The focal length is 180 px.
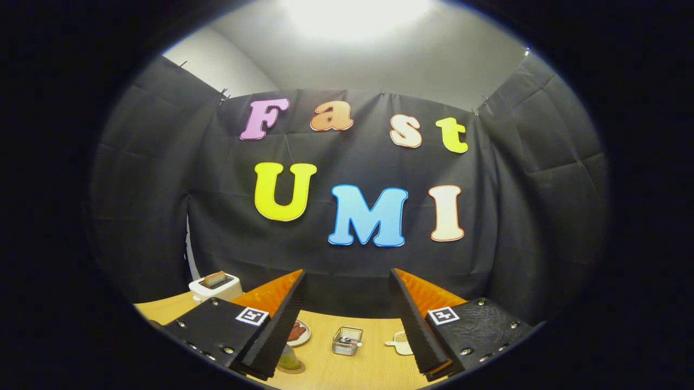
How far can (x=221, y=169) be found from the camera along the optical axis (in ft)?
2.642

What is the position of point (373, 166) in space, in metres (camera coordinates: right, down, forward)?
(0.098, -0.189, 0.788)

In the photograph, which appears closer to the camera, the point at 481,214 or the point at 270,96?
the point at 481,214

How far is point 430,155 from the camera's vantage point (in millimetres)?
797

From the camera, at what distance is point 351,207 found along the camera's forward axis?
0.756 metres

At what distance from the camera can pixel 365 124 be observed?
82.8cm

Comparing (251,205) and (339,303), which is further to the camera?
(251,205)

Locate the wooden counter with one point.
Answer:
(374,368)

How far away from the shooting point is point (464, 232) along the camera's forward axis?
2.332 feet

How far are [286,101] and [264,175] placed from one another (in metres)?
0.566

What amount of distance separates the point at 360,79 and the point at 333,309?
1.608 metres

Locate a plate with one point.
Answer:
(307, 335)

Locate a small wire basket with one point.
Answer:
[347, 340]

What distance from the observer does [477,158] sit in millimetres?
777

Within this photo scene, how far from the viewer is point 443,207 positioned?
738mm

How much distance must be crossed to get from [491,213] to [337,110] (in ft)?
3.326

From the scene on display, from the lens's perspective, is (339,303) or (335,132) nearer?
(339,303)

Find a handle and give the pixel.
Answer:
(400,342)

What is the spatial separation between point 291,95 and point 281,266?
1.116 metres

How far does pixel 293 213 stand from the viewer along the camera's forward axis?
76.0 cm

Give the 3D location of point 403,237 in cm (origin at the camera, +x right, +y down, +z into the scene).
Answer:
(22.3, 17.5, 73.0)

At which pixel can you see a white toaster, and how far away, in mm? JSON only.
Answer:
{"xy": [214, 286], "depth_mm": 411}
